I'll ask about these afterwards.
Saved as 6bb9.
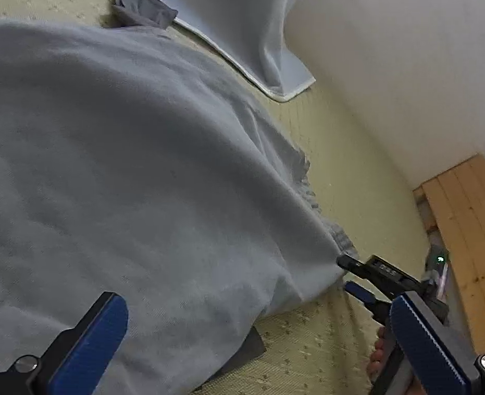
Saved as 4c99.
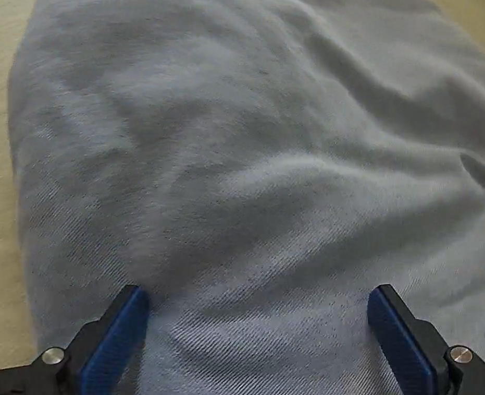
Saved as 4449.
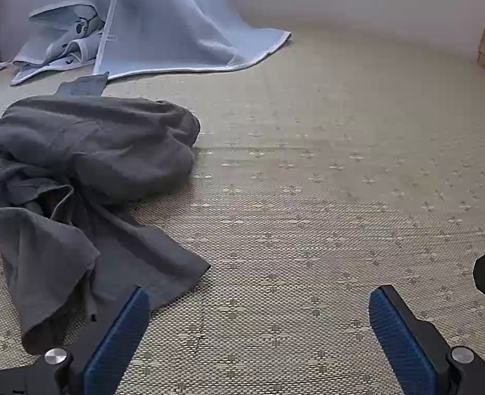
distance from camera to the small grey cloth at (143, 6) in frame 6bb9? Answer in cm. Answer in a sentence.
It's about 41.8 centimetres away.
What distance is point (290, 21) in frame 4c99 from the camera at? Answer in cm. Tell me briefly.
15.5 centimetres or so.
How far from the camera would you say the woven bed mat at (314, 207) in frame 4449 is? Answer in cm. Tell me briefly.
Depth: 33.1 centimetres.
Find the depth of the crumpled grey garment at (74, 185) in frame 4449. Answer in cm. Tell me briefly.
Roughly 28.3 centimetres.
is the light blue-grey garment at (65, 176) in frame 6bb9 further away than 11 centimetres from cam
yep
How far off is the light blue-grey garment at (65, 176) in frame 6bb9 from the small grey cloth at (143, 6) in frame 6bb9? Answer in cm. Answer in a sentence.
I get 37.3 centimetres.
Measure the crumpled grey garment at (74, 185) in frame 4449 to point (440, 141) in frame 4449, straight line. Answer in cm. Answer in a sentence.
I get 53.3 centimetres.
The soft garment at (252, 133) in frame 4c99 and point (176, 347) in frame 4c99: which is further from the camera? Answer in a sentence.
It's the soft garment at (252, 133) in frame 4c99.
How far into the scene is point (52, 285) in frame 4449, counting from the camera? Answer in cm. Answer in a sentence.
The camera is 19.6 centimetres from point (52, 285) in frame 4449.
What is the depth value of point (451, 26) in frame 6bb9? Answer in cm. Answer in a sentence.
The camera is 95.5 centimetres from point (451, 26) in frame 6bb9.
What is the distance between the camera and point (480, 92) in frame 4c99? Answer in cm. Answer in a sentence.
Its depth is about 16.1 centimetres.
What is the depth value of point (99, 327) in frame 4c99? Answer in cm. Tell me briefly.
Around 8.2 centimetres.
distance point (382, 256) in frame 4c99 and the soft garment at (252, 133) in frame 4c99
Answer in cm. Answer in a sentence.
I'd say 7.5 centimetres.
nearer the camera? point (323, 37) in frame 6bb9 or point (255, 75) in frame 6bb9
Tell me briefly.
Point (255, 75) in frame 6bb9, it seems.
